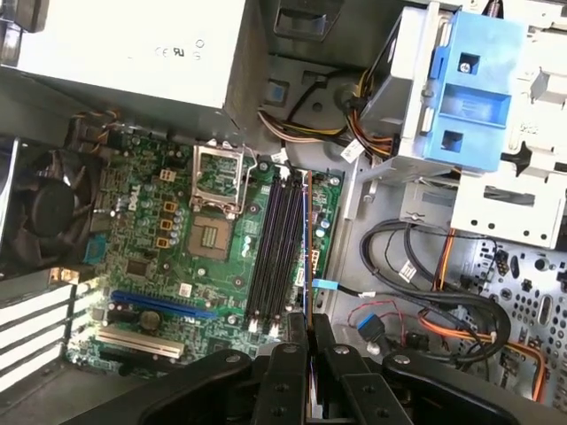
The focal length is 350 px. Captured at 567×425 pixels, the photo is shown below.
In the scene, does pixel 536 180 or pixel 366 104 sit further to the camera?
pixel 366 104

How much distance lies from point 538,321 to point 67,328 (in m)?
0.428

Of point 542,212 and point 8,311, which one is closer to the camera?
point 542,212

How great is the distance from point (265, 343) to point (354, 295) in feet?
0.338

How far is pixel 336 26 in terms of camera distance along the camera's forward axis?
0.269m

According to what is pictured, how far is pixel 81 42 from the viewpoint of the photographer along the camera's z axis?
0.210 m

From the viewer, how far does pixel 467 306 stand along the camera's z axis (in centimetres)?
31.3

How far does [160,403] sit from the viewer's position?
0.081 metres

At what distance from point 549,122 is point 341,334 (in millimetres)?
239

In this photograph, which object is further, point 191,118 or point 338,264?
point 338,264

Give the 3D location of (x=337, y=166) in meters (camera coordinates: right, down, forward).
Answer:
(0.055, -0.051, 0.357)

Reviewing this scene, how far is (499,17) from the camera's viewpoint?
0.640ft

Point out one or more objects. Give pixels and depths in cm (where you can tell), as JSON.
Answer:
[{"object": "fan", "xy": [40, 207], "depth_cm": 24.6}, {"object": "ram", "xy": [306, 235]}]

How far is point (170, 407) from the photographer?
0.083 metres

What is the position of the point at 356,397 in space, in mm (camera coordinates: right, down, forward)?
(18, 44, 84)

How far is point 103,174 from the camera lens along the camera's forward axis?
35.4 cm

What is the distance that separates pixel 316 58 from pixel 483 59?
0.604 feet

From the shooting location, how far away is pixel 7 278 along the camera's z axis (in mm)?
226
